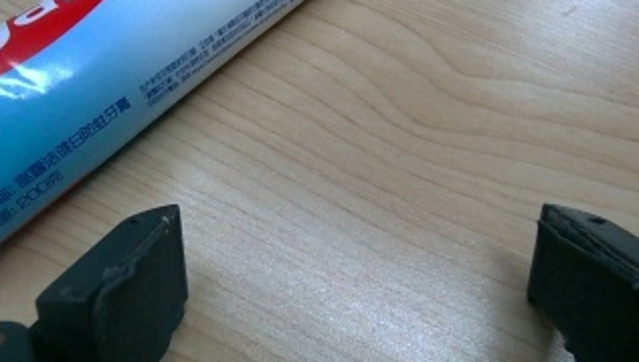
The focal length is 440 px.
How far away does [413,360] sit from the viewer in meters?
0.10

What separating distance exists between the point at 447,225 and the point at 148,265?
73 millimetres

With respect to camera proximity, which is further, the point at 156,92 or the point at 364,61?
the point at 364,61

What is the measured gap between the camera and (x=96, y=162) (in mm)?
111

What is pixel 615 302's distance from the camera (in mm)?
63

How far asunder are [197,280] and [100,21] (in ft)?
0.22

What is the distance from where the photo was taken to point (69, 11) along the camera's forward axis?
0.344 ft

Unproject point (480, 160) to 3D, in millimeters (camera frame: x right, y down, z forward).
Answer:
(44, -6, 122)

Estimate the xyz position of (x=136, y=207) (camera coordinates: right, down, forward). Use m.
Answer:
(-0.049, 0.007, 0.116)

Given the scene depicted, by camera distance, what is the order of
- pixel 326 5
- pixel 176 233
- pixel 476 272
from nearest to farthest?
1. pixel 176 233
2. pixel 476 272
3. pixel 326 5

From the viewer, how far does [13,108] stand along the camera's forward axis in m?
0.09

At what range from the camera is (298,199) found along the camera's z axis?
0.12 m

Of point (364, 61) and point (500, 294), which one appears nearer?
point (500, 294)

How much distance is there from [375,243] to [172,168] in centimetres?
5.9

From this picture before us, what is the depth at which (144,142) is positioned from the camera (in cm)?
12.7

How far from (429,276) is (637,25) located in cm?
11.9

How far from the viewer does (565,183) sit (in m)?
0.12

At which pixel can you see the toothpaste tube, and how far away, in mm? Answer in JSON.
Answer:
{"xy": [43, 94], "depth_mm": 96}
